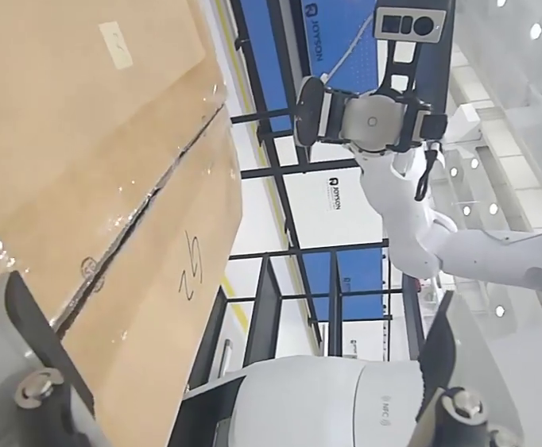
1. Estimate the distance between the camera and pixel column 251, row 137. In m, please.
3.15
2. Work out how far pixel column 464, row 368 is from the camera's viewpoint. In m, please.
0.09
3. Which one is more in the foreground, pixel column 507, row 103 or pixel column 378, row 311?
pixel column 378, row 311
4. Work out how far pixel column 289, row 414 is from the camera's viewpoint. In m, please.
0.50
